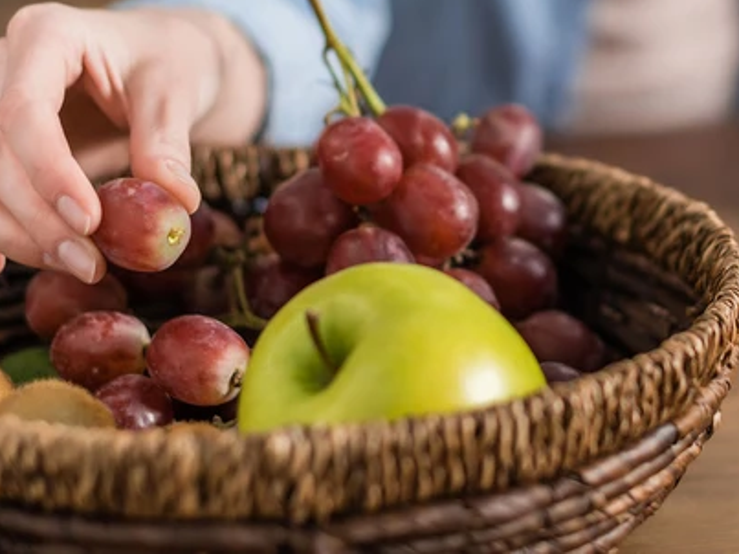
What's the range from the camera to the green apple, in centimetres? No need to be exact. 52 cm.
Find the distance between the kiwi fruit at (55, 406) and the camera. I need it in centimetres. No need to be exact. 55 cm.
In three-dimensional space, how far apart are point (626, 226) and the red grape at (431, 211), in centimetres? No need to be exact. 7 cm.
